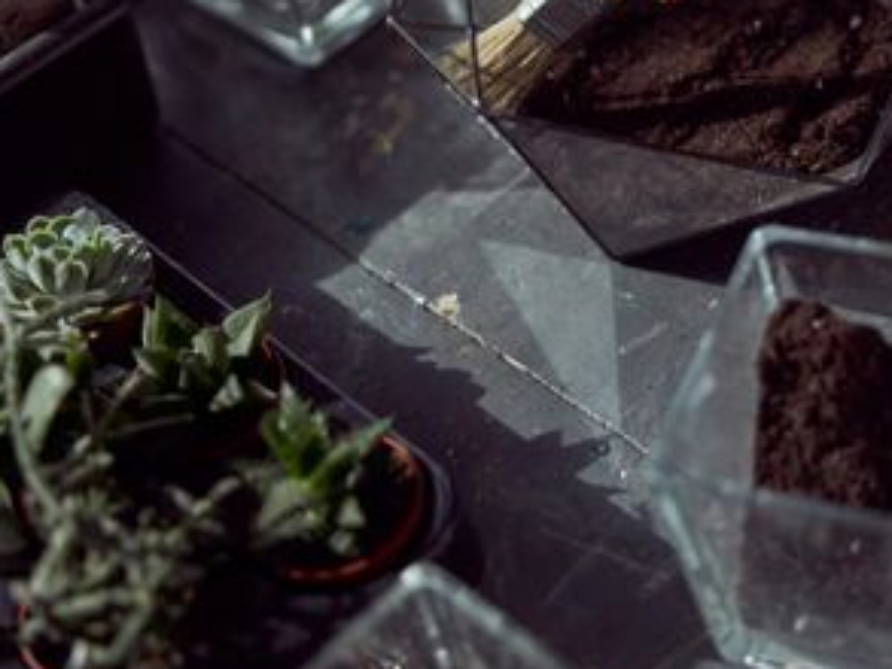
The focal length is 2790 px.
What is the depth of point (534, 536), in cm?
92.8
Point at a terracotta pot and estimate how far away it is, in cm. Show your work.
Location: (385, 539)
Edges: (321, 585), (424, 469)
Apparent size = sqrt((424 - 321)**2 + (585 - 469)**2) = 155 px
Physical size ~ 4.9 cm
Depth = focal length * physical size / apparent size = 2790 * 4.9 / 155 = 88.2 cm
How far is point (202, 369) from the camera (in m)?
0.896
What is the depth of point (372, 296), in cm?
100.7
